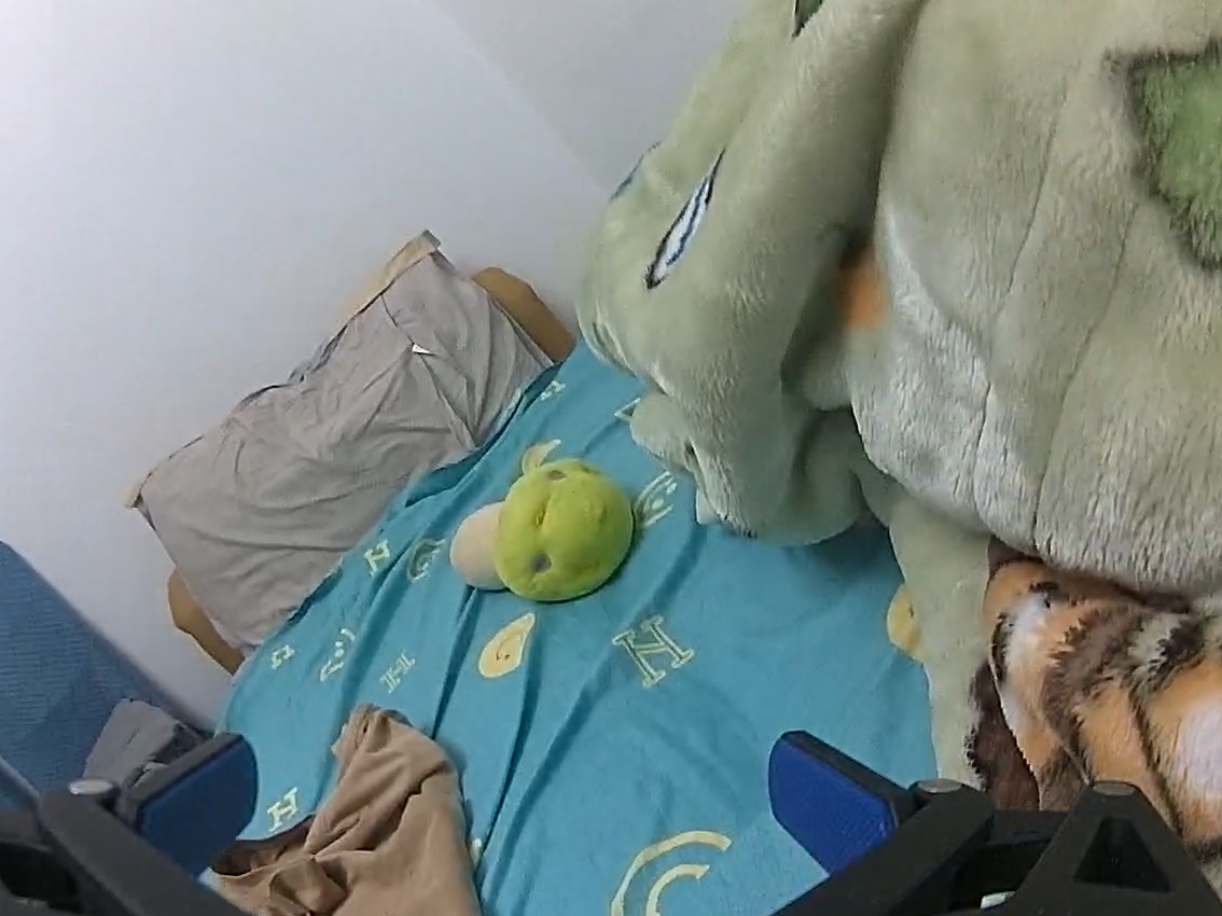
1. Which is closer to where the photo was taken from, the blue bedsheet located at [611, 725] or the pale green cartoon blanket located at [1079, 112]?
the pale green cartoon blanket
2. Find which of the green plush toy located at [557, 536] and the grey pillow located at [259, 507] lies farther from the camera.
the grey pillow
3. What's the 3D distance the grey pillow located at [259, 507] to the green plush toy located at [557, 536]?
709 mm
